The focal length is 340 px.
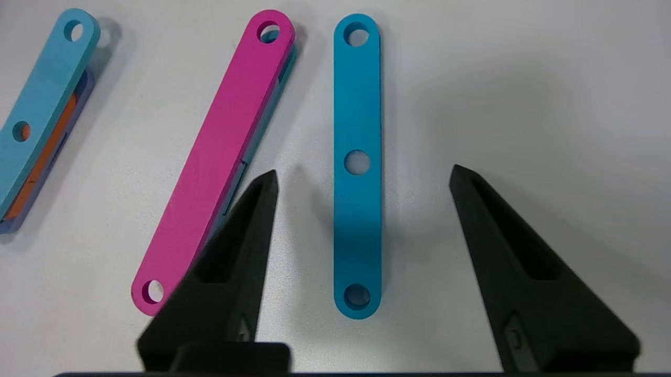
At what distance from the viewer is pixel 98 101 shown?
15.7 cm

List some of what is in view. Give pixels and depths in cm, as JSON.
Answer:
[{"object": "slanted blue strip", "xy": [268, 115], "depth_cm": 14.4}]

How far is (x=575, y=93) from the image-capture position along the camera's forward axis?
5.00 inches

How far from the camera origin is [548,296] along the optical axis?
0.257 ft

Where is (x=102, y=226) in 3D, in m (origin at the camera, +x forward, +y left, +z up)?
(0.152, 0.106, -0.015)

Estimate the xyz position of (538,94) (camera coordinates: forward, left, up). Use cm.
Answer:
(12.9, -7.6, 3.7)

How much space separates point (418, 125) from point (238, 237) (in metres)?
0.080

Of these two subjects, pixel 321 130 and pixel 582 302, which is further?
pixel 321 130

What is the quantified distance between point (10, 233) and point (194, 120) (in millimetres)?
104

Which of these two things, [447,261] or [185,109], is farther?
[185,109]

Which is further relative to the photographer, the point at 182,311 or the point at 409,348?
the point at 409,348

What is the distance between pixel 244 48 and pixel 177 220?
7.3 centimetres

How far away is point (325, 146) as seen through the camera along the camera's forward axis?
0.139m

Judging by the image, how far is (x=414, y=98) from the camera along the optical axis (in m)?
0.136

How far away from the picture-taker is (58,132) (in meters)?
0.153

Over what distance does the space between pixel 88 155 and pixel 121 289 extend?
6.3 cm

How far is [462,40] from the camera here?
0.442ft

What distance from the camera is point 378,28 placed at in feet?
0.459
